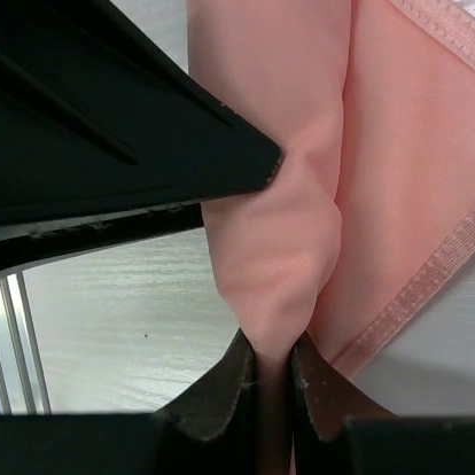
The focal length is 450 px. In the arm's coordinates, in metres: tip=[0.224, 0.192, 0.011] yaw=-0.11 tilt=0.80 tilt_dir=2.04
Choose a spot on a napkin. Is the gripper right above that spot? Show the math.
Napkin: pixel (421, 173)
Going straight down, the gripper lands at: (286, 331)
Offset right in the picture ≈ 0.043 m
Offset up in the picture ≈ 0.053 m
Picture right, in the arm's axes = (cos(yaw), sin(yaw)) = (cos(-0.11), sin(-0.11)) = (0.994, -0.110)
Picture up, in the arm's axes = (-sin(yaw), cos(yaw)) = (0.110, 0.994)
Move = offset right × picture right + offset up × picture up = 0.043 × (0.994, -0.110) + 0.053 × (0.110, 0.994) = (0.049, 0.048) m
Goal = tip + move = (0.224, 0.192) + (0.049, 0.048) = (0.273, 0.240) m
Length of the move = √(0.049² + 0.048²) = 0.069 m
Lined up (within 0.02 m)? 0.069 ≥ 0.02, so no
